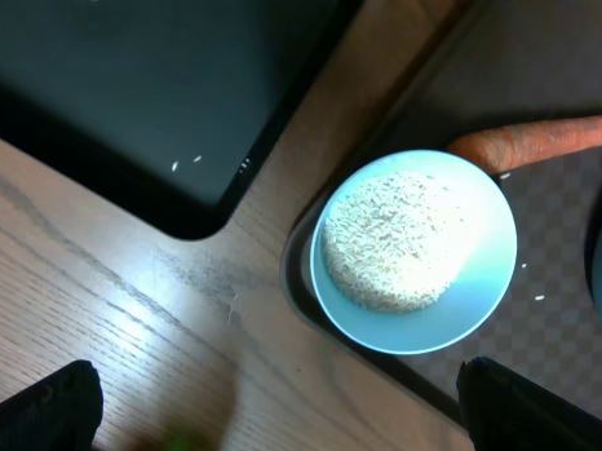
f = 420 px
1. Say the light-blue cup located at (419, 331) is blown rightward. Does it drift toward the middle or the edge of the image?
the edge
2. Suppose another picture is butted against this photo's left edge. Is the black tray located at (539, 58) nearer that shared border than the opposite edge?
no
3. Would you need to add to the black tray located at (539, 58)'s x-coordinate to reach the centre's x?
no
